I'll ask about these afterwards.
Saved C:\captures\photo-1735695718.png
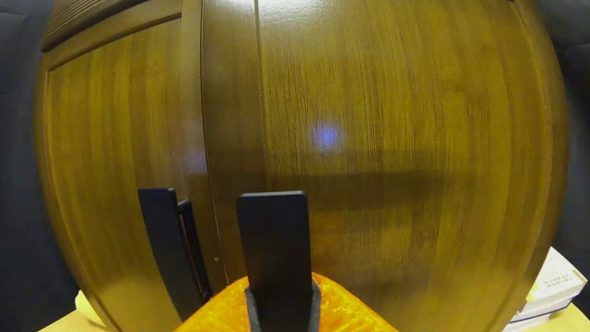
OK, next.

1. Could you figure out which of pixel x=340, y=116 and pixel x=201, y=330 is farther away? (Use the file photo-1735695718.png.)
pixel x=340, y=116
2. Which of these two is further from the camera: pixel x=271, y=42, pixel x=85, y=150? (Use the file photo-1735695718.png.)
pixel x=85, y=150
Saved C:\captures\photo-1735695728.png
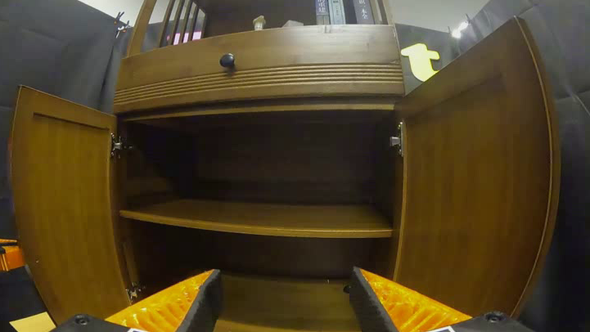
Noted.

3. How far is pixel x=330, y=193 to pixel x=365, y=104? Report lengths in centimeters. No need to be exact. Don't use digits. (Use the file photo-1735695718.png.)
seven centimetres
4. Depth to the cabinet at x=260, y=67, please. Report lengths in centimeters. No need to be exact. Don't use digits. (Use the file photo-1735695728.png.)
forty-one centimetres
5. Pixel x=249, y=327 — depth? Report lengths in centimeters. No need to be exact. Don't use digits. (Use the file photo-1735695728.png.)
forty-nine centimetres
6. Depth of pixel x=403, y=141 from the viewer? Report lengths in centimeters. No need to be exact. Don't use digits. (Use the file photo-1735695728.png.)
thirty-six centimetres
